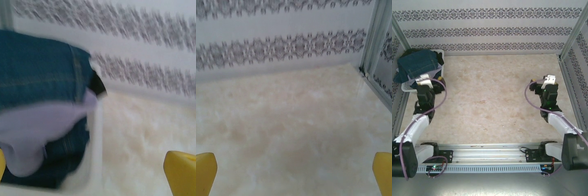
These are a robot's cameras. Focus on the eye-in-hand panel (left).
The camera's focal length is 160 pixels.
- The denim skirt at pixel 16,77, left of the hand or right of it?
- The denim skirt at pixel 16,77? left.
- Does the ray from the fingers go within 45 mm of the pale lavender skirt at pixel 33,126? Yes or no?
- No
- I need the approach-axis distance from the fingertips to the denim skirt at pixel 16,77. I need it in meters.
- Roughly 0.145 m ahead of the tips.
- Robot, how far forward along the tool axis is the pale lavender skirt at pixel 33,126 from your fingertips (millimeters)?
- Roughly 106 mm ahead of the tips.
